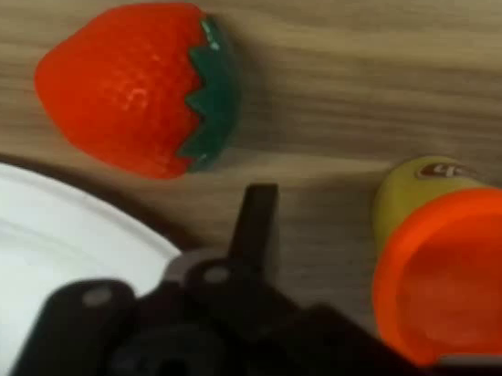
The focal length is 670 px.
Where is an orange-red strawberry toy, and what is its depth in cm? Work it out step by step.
Location: (129, 90)
Opposite edges: (47, 115), (238, 71)
Apparent size = sqrt((238 - 47)**2 + (115 - 71)**2) = 196 px
Real size ~ 4.7 cm
Depth = focal length * real size / apparent size = 670 * 4.7 / 196 = 16.1 cm
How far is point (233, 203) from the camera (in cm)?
20.5
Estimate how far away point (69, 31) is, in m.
0.188
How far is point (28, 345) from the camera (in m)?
0.096
